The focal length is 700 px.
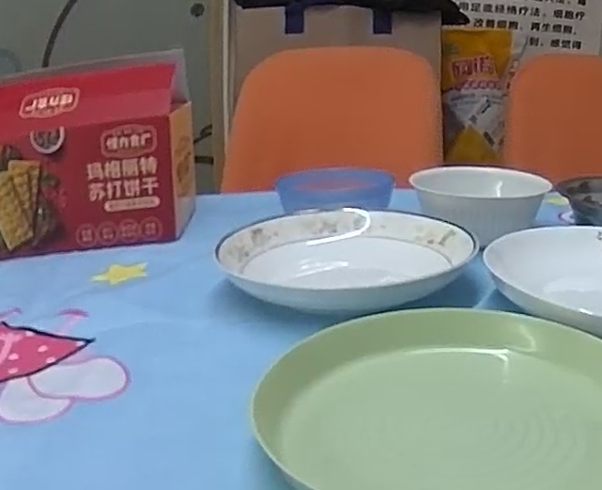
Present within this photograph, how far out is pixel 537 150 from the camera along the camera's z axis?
112.9 cm

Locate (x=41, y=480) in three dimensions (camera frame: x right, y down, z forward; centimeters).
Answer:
(-11.7, 9.3, 27.9)

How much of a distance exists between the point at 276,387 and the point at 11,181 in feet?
1.27

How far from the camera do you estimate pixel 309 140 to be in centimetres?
115.2

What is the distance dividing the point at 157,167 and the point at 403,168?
1.962ft

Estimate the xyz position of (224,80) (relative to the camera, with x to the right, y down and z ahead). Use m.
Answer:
(-0.189, -0.385, 1.611)

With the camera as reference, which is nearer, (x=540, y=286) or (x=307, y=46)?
(x=540, y=286)

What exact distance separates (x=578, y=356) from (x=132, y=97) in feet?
1.40

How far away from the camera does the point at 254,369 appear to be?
0.37m

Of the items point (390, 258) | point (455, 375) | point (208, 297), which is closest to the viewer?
point (455, 375)

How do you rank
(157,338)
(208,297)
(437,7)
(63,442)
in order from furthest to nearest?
(437,7) > (208,297) > (157,338) > (63,442)

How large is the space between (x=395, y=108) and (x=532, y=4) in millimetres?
630

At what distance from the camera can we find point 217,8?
5.218 feet

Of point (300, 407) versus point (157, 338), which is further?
point (157, 338)

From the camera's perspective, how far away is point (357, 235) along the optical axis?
545 millimetres

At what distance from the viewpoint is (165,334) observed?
41.7 centimetres

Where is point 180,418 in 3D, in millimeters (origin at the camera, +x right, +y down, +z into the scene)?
(-59, 79, 323)

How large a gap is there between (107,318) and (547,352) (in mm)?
273

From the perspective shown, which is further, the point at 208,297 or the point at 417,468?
the point at 208,297

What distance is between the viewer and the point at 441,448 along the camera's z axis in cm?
28.2

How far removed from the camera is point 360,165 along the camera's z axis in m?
1.13

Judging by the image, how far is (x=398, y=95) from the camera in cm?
112.4

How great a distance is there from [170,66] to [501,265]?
346mm
